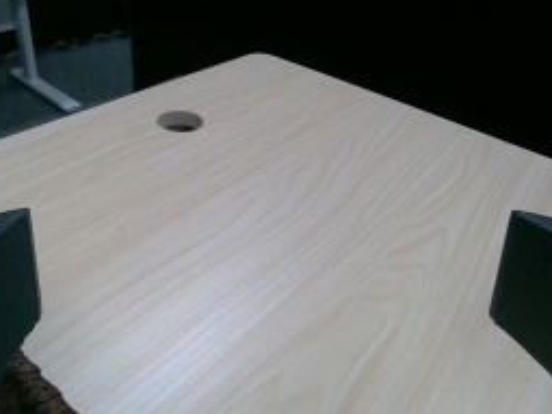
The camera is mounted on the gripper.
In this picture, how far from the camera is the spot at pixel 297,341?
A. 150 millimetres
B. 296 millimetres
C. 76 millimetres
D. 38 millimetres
B. 296 millimetres
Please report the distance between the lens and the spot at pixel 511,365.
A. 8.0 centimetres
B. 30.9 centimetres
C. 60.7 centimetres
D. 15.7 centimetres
B. 30.9 centimetres
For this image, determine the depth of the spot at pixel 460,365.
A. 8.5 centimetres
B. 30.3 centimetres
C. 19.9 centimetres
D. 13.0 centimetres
B. 30.3 centimetres
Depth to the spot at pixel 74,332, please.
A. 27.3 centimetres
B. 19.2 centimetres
A. 27.3 centimetres
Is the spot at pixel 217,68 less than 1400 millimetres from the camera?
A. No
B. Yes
B. Yes
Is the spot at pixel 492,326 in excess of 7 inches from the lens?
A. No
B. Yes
B. Yes
